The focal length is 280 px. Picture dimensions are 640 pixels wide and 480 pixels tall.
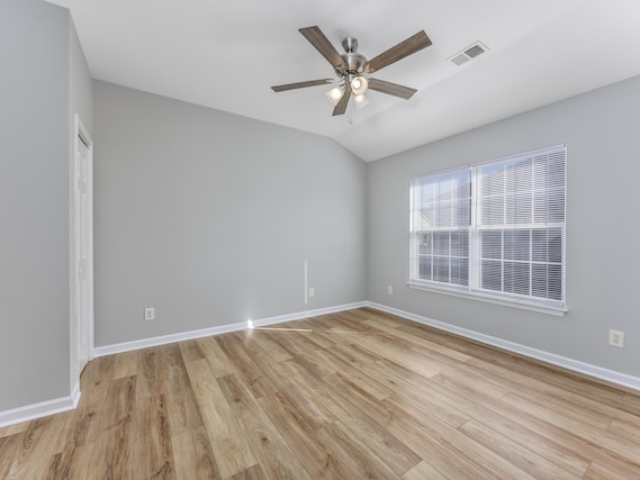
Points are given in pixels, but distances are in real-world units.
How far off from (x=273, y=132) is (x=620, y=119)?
11.7 feet

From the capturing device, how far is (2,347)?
189 cm

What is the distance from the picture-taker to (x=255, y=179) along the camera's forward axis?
3.71 m

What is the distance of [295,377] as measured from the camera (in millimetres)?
2394

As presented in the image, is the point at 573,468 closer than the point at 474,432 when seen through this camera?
Yes

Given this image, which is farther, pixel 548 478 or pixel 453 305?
pixel 453 305

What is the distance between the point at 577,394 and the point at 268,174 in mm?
3815

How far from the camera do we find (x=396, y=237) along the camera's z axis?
4.23 meters

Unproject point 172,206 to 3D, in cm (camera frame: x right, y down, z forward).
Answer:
(-165, -38, 321)

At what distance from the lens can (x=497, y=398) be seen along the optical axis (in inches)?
78.5

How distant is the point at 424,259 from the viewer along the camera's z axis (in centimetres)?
386

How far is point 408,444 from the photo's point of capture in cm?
158

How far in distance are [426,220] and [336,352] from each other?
7.17 feet

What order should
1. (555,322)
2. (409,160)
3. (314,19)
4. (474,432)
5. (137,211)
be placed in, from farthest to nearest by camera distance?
(409,160) → (137,211) → (555,322) → (314,19) → (474,432)

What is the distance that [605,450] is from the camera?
1.48m

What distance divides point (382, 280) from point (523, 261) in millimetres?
2060

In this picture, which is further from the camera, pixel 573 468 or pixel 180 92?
pixel 180 92

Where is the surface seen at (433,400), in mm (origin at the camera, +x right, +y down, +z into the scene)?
(848, 1190, 2002)

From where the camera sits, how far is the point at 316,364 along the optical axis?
8.59ft

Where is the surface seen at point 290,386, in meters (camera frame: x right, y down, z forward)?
(-0.23, 1.18, 2.25)

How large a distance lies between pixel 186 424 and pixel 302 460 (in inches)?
32.6

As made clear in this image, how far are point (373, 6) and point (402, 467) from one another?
2.83 metres

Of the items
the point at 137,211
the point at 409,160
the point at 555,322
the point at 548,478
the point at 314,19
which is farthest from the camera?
the point at 409,160
